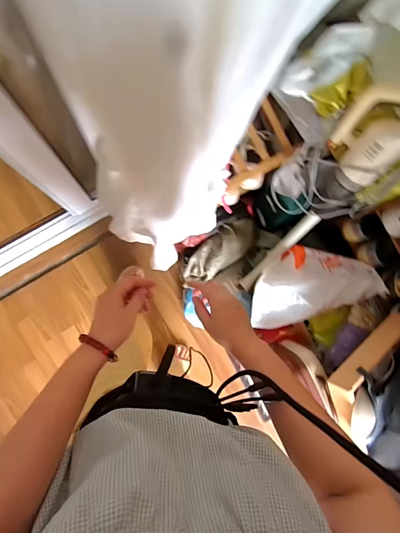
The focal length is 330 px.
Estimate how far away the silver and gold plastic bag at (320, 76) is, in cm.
70.3
